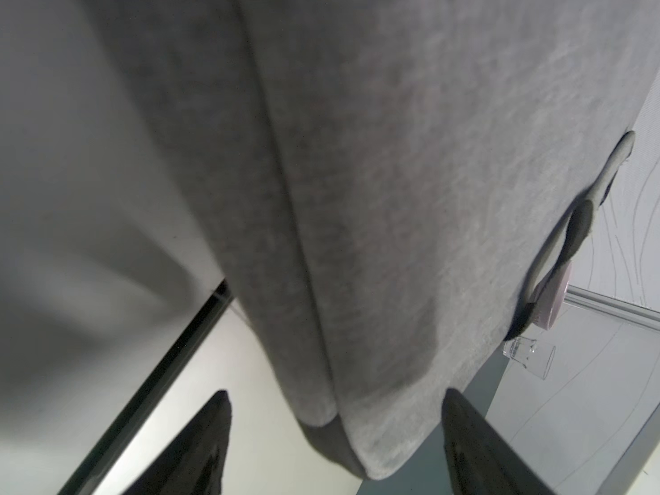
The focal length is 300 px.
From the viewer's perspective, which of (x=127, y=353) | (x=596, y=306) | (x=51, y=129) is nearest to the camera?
(x=51, y=129)

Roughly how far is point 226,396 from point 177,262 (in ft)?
0.15

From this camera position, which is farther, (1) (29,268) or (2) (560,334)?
(2) (560,334)

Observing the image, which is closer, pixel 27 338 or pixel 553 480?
pixel 27 338

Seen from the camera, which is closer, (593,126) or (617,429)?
(593,126)

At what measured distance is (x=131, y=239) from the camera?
0.311 feet

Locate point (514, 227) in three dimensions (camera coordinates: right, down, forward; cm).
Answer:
(6.6, -0.7, 10.5)

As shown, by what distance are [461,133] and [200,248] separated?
0.304 feet

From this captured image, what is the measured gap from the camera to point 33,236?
0.08 m

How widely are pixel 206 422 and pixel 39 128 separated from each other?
0.08m

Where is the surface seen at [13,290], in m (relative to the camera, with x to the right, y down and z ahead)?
(-0.082, 0.010, 0.080)

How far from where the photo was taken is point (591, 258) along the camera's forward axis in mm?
641

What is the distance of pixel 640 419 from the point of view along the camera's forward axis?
1.894 feet

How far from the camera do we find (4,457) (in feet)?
0.29

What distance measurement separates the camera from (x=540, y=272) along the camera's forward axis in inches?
6.71

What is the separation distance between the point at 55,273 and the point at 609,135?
23.2 cm

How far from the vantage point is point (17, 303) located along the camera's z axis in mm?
81

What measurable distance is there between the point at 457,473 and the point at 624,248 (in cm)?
73.3

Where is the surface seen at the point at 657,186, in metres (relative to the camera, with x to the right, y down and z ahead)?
(0.521, -0.091, 0.464)

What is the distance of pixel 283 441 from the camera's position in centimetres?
16.9

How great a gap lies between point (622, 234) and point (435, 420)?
0.66 metres

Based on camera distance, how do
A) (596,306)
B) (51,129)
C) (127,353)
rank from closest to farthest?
1. (51,129)
2. (127,353)
3. (596,306)

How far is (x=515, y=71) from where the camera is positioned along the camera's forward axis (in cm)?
6.2
